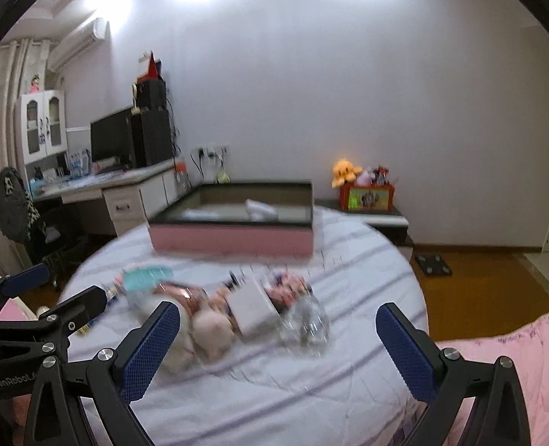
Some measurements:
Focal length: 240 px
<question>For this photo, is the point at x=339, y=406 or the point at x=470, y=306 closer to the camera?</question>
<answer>the point at x=339, y=406</answer>
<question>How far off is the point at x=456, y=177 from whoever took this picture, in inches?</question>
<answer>52.3 inches</answer>
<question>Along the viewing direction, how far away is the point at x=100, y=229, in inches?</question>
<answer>77.2 inches</answer>
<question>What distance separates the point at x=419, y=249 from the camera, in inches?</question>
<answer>61.7 inches</answer>
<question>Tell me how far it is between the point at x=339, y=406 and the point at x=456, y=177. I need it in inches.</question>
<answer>72.0 inches</answer>
